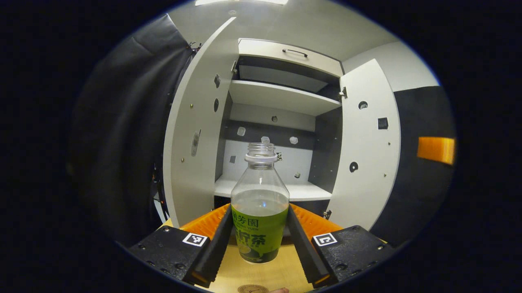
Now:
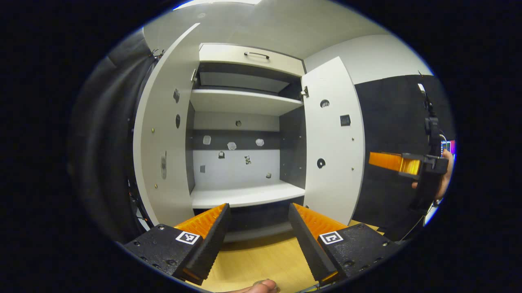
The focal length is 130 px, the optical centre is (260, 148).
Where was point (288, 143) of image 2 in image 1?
[321, 145]
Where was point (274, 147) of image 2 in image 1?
[307, 147]
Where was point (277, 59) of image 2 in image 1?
[315, 58]
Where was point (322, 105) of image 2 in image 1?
[360, 106]
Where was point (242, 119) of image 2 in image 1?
[278, 114]
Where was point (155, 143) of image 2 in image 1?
[190, 119]
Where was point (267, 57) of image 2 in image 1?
[306, 55]
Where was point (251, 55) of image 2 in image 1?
[289, 52]
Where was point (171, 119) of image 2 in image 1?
[209, 101]
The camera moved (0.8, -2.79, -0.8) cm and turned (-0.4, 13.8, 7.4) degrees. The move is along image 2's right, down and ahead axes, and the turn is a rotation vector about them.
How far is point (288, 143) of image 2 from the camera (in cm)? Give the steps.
Same point in image 1: (321, 145)
Lens distortion: small
Without the rotation = (321, 145) rotated by (0.4, -13.8, -7.4) degrees = (285, 139)
Disparity in y = 139 − 143 = -4 px, too small to triangulate
Depth ≈ 66.9 cm
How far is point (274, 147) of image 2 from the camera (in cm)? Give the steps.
Same point in image 1: (307, 147)
Lens distortion: small
Without the rotation = (307, 147) rotated by (0.4, -13.8, -7.4) degrees = (273, 142)
Disparity in y = 142 − 147 = -5 px, too small to triangulate
Depth ≈ 74.5 cm
